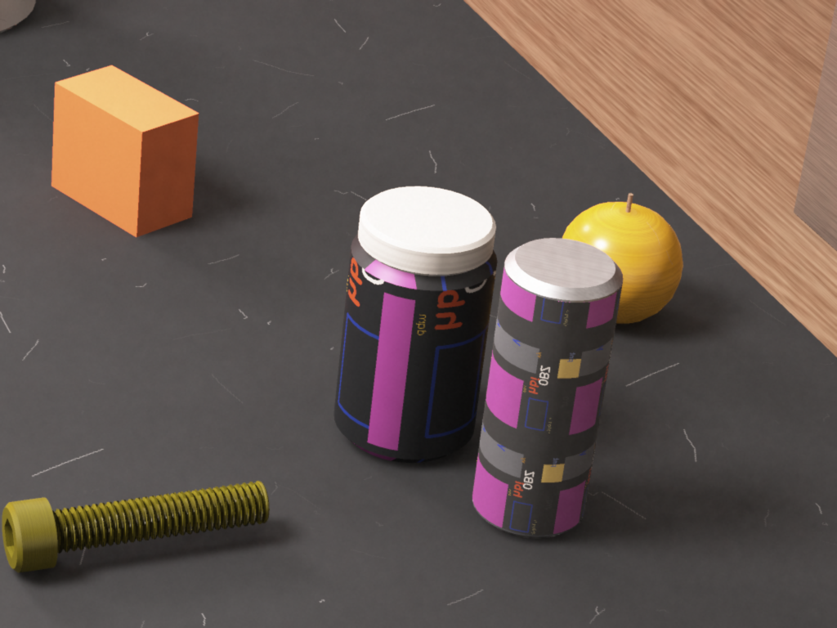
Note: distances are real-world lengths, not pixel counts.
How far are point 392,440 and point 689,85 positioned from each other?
2770 mm

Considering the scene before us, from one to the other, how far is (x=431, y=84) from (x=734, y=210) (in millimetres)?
2008

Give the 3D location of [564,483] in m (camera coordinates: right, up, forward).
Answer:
(0.066, -0.077, 1.134)

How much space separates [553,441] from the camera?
1.120m

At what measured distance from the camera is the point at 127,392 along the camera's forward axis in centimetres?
122.4

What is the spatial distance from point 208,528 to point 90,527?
0.057 metres

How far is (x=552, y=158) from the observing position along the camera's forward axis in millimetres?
1498

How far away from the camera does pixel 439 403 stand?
1175 millimetres

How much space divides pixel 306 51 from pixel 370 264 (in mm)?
470

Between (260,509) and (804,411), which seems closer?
(260,509)

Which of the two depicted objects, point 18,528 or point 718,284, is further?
point 718,284

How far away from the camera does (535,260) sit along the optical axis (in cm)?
110.3

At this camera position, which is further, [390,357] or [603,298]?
[390,357]

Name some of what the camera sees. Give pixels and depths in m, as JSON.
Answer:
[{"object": "bolt", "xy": [123, 521], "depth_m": 1.095}, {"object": "block", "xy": [124, 150], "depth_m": 1.343}]

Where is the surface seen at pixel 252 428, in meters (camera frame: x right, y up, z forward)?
(-0.080, -0.056, 1.207)

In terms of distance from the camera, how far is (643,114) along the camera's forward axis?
148.62 inches

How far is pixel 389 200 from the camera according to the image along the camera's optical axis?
117.0 cm

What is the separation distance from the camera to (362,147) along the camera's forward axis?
4.867 ft
